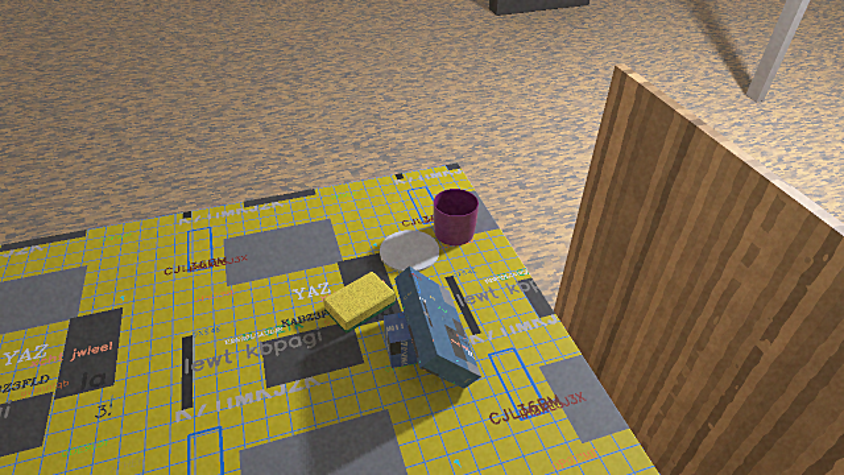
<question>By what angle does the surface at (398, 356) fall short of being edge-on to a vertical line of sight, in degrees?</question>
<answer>approx. 0 deg</answer>
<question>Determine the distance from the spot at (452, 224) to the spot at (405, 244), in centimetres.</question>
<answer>approx. 9 cm</answer>
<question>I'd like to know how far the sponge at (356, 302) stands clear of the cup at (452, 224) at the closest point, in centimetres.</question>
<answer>approx. 14 cm</answer>
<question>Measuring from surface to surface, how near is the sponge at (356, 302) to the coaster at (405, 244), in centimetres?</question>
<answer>approx. 4 cm</answer>
